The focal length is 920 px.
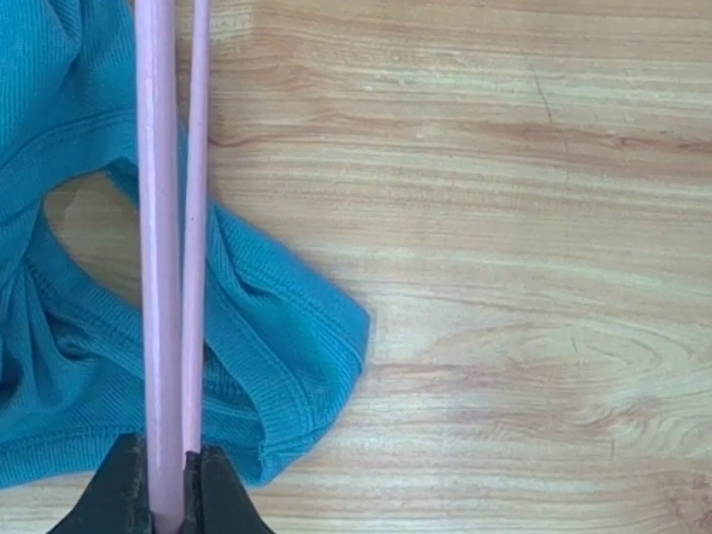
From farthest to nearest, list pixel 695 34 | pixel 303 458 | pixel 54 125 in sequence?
1. pixel 695 34
2. pixel 303 458
3. pixel 54 125

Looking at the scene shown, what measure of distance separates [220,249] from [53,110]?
7.9cm

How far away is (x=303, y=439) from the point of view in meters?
0.339

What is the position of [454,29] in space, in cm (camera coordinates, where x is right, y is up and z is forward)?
(3.4, 8.9, 36.8)

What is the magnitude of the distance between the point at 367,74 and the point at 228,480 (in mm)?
265

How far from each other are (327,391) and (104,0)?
164 millimetres

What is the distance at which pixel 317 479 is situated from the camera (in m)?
0.354

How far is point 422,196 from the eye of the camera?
0.363 meters

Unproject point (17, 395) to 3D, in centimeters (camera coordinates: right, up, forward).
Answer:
(-12.6, -4.7, 32.4)

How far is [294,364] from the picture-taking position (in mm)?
339

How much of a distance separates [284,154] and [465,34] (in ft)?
0.265

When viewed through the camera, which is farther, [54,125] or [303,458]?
[303,458]

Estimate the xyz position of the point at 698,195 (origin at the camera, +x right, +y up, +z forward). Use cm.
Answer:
(12.4, 2.5, 37.3)

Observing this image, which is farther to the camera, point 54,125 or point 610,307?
point 610,307

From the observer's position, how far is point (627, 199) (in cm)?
37.0

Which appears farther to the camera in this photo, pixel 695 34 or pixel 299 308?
pixel 695 34

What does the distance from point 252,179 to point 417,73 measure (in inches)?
2.90

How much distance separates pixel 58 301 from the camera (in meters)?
0.336

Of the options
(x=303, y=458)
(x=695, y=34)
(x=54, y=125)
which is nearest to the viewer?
(x=54, y=125)

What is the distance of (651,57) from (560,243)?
0.076 m

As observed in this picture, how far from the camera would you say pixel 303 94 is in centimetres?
36.1

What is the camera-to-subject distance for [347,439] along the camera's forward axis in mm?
355

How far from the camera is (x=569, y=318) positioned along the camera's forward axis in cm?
36.6
